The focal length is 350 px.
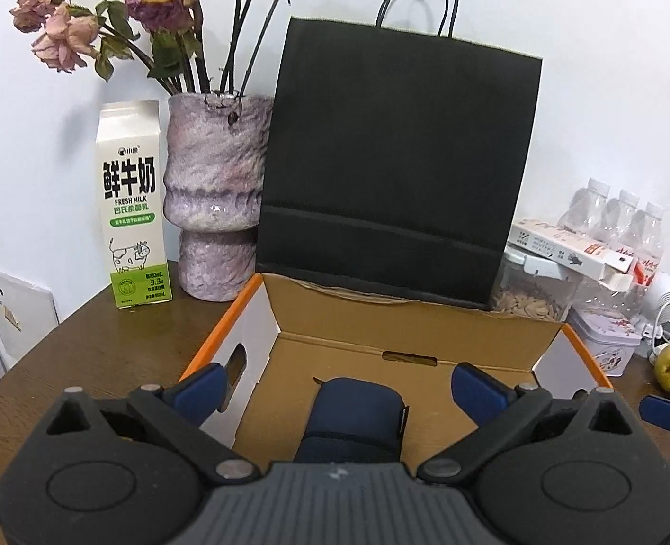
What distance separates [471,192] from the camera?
0.32 m

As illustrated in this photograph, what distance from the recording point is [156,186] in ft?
1.09

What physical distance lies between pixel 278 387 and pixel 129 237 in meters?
0.23

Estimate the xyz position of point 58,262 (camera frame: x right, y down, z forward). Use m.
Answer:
(-0.575, -0.024, 0.570)

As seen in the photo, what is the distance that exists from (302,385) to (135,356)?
0.551 feet

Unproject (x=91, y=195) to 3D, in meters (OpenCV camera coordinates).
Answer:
(-0.425, -0.135, 0.499)

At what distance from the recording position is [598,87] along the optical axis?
1.078ft

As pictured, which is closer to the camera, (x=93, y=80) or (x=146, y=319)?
(x=146, y=319)

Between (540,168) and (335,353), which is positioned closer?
(335,353)

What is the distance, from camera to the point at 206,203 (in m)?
0.34

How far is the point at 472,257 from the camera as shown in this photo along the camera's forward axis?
33.8cm

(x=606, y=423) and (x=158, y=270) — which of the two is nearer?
(x=606, y=423)

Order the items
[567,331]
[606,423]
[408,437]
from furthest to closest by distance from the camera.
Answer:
[567,331]
[408,437]
[606,423]

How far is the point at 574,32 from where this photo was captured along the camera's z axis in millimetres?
305

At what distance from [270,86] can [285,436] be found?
0.40 meters

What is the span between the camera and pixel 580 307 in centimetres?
38.2

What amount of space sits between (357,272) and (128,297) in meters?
0.27

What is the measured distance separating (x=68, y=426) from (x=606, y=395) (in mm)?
150

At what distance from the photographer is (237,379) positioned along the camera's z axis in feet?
0.85

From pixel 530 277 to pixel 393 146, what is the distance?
8.06 inches

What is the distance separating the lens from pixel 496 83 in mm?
268

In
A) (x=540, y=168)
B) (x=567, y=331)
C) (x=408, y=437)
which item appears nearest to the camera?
(x=408, y=437)

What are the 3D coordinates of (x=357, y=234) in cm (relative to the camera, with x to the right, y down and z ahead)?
(2.2, -3.8, 35.2)
